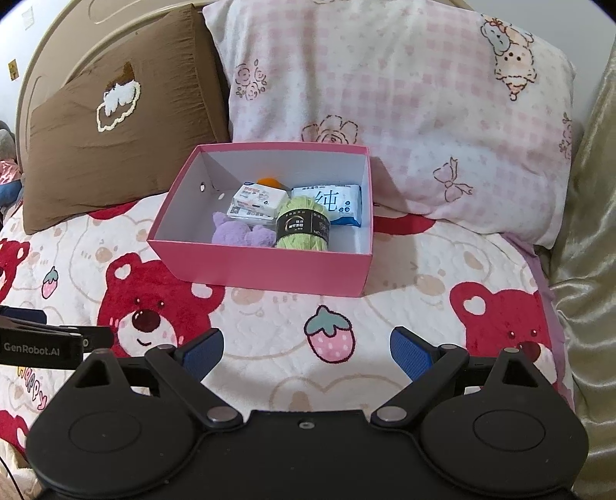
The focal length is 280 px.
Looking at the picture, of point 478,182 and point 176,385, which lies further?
point 478,182

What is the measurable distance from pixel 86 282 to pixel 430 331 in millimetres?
584

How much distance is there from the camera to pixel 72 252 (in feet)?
1.507

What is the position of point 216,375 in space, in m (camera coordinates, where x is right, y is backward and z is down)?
(-0.115, -0.340, 0.140)

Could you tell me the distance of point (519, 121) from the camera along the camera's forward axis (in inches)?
12.26

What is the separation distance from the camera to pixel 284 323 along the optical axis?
380mm

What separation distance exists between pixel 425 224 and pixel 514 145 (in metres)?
0.211

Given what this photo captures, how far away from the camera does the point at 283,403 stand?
31.8 cm

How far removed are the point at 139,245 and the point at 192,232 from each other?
113 millimetres

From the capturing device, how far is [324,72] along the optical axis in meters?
0.363

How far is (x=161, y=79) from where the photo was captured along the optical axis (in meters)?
0.376

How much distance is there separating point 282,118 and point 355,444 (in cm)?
47.0

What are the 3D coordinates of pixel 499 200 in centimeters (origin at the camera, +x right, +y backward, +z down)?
(31.3, -38.2, -10.8)

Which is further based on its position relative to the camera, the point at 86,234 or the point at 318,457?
the point at 86,234

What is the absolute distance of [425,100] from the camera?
350mm

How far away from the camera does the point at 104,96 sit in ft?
1.296

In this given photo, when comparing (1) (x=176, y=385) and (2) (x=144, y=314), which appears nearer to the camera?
(1) (x=176, y=385)

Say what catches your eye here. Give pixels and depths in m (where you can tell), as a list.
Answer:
- shiny gold fabric [585, 238]
- pale wall [11, 23]
- beige headboard [58, 50]
- brown pillow [115, 127]: 0.422 m
- bed [385, 361]
- pink checked pillow [405, 97]: 0.357 m
